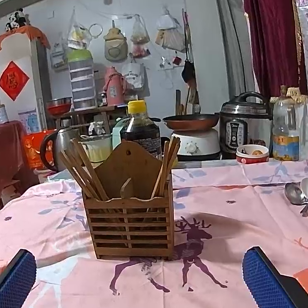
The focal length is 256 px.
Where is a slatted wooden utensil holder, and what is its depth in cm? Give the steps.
Location: (130, 220)
Opposite edges: (128, 142), (128, 256)
Span in the image = 256 - 142 = 114 px
Real span ≈ 19.9 cm
Distance from the camera = focal length × real span / span in the image = 256 × 19.9 / 114 = 44.7 cm
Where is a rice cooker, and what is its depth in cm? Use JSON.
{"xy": [246, 124], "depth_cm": 96.8}
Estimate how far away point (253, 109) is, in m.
0.981
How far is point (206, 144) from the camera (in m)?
1.027
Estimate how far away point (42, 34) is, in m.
2.399
